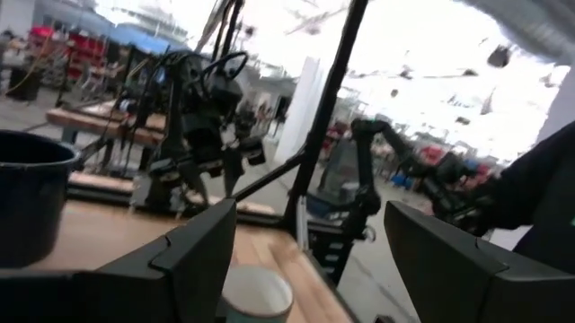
Q: Q: distance between point 404,39 and point 513,144? (in feet)
A: The Euclidean distance from point 404,39 to point 513,144 measures 6.7 feet.
Q: Is it point 402,266 or point 366,80 that's farther from the camera?
A: Of point 402,266 and point 366,80, the camera is farther from point 366,80.
Q: quick q: point 48,59 farther from cam than point 126,289? Write 1 for yes and 0 for no.
A: 1
Q: Work out how far point 404,39 is from the camera's viewpoint. (in feet)
A: The camera sees point 404,39 at a depth of 13.5 feet.
Q: Point 233,287 and point 402,266: distance? (in feet)
A: Point 233,287 and point 402,266 sit about 0.9 feet from each other.
